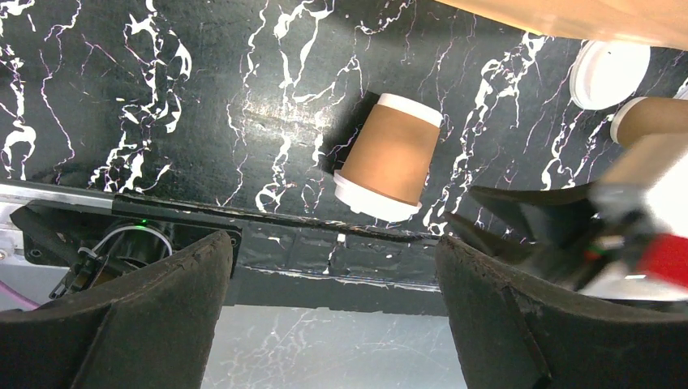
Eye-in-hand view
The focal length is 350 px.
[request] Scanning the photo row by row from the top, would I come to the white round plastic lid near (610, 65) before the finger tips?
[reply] Yes
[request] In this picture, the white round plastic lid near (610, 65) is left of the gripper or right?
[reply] Right
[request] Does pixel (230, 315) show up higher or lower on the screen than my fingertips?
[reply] Lower
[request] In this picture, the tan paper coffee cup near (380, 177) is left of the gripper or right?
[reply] Right
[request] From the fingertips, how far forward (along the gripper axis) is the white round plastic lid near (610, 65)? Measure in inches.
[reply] 10.6 inches
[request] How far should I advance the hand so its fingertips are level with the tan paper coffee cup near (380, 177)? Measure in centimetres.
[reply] 12.9 centimetres
